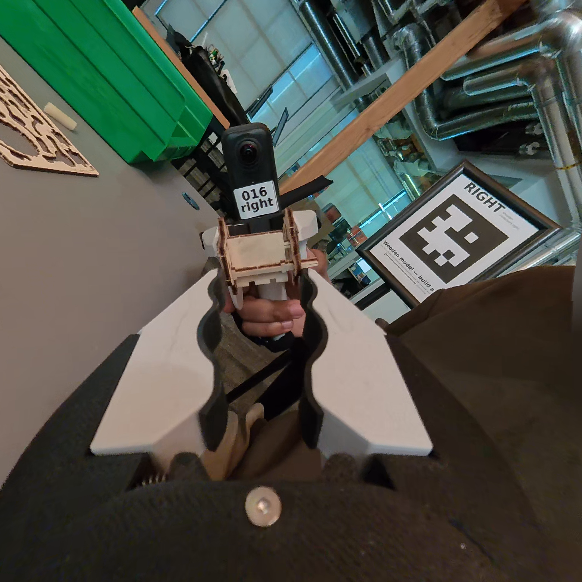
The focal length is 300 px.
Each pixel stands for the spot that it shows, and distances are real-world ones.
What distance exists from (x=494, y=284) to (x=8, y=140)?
0.446 metres

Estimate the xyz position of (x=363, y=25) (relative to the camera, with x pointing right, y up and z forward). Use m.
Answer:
(0.954, 3.589, 4.316)

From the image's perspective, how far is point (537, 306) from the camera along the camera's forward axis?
0.278m

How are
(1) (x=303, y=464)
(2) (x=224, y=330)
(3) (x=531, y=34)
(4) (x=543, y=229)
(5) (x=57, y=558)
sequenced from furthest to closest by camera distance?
(3) (x=531, y=34), (2) (x=224, y=330), (4) (x=543, y=229), (1) (x=303, y=464), (5) (x=57, y=558)

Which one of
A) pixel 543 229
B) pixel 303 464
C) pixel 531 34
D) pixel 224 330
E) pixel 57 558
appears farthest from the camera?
pixel 531 34

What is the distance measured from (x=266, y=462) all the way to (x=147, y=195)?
0.305 meters

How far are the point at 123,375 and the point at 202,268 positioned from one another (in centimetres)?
27.4

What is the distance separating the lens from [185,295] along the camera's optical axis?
4.27 inches

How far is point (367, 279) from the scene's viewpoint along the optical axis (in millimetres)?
4450

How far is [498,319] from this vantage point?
0.286 meters

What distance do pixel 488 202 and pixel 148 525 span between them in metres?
0.823

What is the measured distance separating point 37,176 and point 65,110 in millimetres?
156

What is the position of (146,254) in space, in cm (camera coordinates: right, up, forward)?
(-12.9, 3.2, 25.9)

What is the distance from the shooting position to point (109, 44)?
0.962 feet

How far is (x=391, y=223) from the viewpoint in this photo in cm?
76.3

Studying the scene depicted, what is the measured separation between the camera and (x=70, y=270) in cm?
17.6

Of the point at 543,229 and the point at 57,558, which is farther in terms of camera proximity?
the point at 543,229

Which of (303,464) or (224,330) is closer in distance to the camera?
(303,464)

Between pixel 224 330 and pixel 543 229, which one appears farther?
pixel 224 330

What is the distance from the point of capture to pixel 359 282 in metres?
4.365

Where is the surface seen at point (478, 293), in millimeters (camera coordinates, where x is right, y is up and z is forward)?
(196, -4, 336)

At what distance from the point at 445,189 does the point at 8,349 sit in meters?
0.820

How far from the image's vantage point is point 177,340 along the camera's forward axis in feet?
0.288
